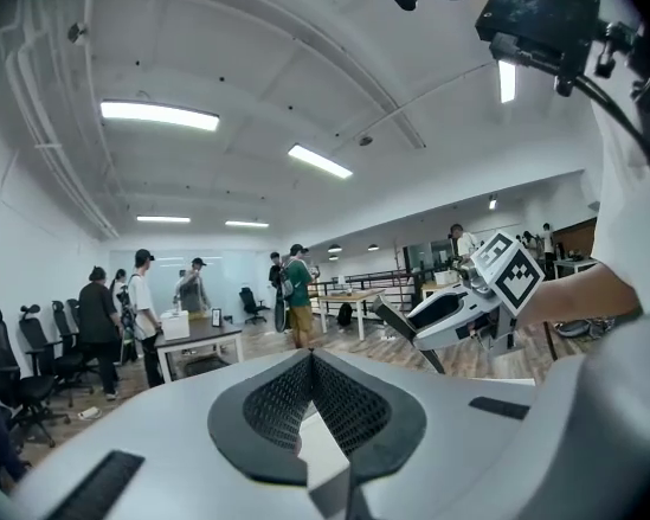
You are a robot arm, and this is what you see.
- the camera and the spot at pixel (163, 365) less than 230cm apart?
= yes
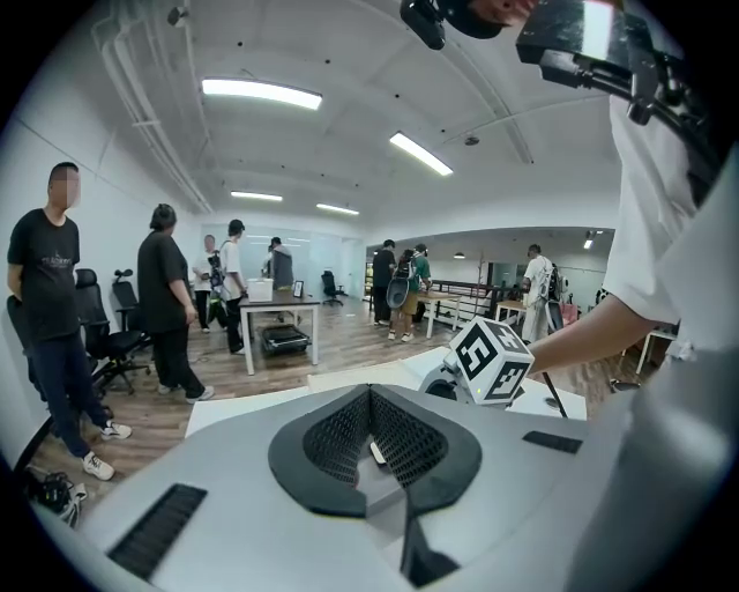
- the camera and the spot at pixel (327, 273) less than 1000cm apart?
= yes
